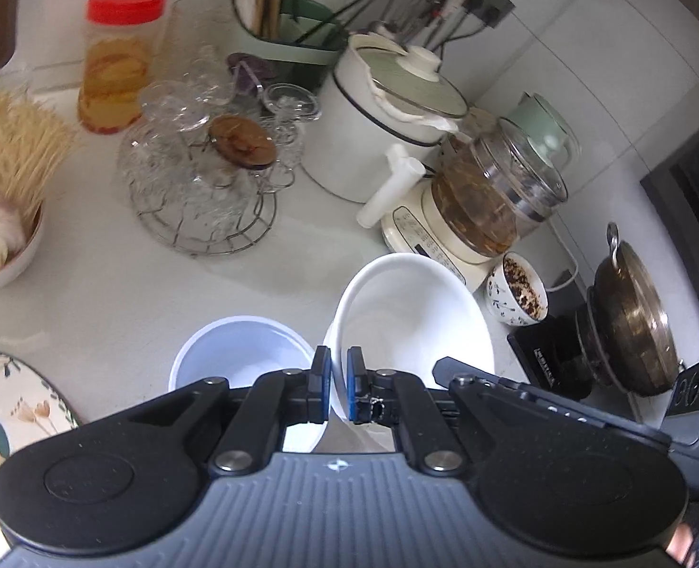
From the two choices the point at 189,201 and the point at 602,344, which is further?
the point at 602,344

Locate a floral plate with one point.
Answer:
(3, 426)

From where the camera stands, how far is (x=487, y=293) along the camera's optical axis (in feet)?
1.726

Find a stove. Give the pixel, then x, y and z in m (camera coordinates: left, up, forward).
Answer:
(550, 358), at (-0.361, -0.136, 0.556)

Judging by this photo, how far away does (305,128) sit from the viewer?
0.434m

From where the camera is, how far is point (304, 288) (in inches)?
14.95

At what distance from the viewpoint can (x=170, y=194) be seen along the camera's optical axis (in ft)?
0.864

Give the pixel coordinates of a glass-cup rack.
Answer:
[198, 183]

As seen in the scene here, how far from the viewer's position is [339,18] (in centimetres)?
42.9

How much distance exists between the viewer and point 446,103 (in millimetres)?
367

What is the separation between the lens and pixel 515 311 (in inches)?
18.84

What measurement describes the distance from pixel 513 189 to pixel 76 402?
1.664 feet

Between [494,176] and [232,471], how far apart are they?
1.433 feet

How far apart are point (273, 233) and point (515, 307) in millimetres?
348

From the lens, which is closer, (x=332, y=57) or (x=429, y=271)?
(x=429, y=271)

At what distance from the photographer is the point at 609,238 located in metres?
0.540

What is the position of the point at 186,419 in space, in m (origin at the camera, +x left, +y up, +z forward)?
(0.037, -0.031, 0.071)

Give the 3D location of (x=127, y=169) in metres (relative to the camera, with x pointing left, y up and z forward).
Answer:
(0.186, 0.094, 0.244)

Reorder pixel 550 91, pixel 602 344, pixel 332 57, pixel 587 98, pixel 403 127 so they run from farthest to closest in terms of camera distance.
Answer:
pixel 550 91, pixel 587 98, pixel 602 344, pixel 332 57, pixel 403 127

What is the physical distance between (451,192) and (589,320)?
1.289 feet
